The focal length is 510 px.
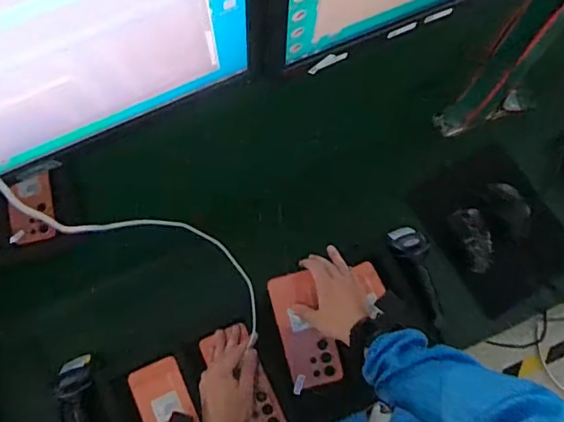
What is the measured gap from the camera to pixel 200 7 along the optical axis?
1.122 feet

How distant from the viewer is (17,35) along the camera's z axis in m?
0.288

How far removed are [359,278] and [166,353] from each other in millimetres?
329

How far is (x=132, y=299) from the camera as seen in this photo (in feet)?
2.738

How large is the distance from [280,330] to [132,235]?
30.0cm

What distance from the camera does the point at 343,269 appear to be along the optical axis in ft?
2.492

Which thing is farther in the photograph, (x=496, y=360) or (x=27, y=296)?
(x=496, y=360)

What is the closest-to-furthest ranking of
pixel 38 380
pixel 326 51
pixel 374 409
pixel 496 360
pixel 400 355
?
pixel 326 51 < pixel 400 355 < pixel 374 409 < pixel 38 380 < pixel 496 360

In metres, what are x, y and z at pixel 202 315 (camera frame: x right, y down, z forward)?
(-0.129, 0.169, 0.822)

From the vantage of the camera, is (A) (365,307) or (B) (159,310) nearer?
(A) (365,307)

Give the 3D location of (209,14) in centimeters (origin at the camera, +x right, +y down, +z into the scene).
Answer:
(-5.1, -13.8, 35.5)

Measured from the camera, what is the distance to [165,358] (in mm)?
771

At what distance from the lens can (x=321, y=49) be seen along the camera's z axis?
1.559ft

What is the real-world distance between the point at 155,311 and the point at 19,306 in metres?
0.218

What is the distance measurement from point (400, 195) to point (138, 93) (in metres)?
0.549

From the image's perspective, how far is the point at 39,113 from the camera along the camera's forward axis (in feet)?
1.291

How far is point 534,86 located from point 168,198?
67.4cm

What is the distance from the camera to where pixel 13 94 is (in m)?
0.345

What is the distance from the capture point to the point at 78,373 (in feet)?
2.596

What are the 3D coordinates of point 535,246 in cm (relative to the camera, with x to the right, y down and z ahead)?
(44.7, 6.2, 89.1)

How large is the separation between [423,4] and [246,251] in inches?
19.42

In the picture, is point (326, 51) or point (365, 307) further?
point (365, 307)

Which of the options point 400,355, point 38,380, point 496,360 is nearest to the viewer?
point 400,355
